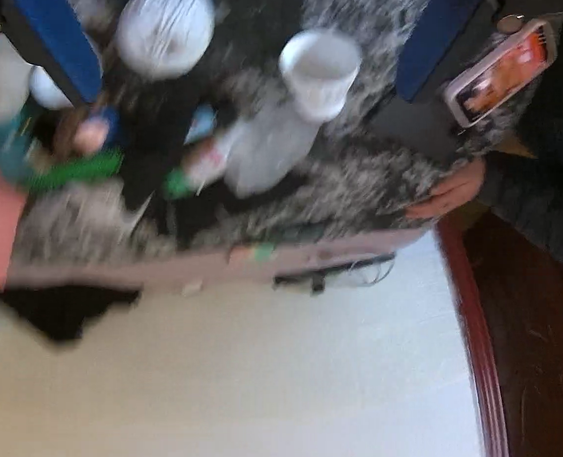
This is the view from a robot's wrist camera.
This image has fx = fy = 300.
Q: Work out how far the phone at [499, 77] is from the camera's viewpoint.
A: about 11.9 in
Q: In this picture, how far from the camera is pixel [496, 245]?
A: about 60.7 in
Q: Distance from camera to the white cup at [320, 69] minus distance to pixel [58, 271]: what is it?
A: about -12.1 in
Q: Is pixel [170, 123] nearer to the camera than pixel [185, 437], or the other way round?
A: pixel [170, 123]
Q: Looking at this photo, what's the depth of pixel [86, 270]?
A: about 22.3 in
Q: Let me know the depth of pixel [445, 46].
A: about 2.9 in
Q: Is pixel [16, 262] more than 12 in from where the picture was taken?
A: yep
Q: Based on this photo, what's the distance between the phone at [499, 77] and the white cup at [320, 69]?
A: about 8.7 in
